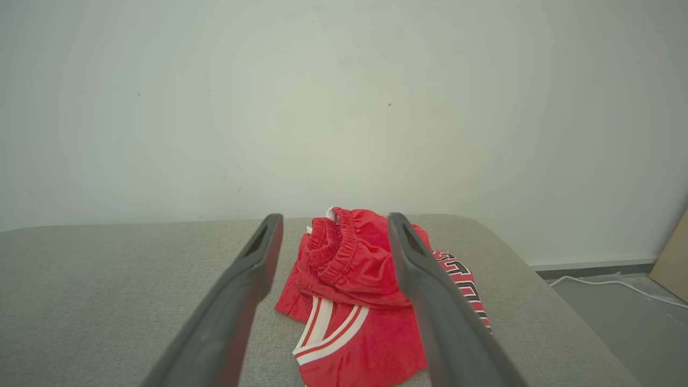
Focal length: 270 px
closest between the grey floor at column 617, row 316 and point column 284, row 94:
Point column 284, row 94
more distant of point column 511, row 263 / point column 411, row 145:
Point column 411, row 145
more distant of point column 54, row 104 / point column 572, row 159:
Point column 572, row 159
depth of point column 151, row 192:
26.0 inches
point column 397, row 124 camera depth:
24.6 inches
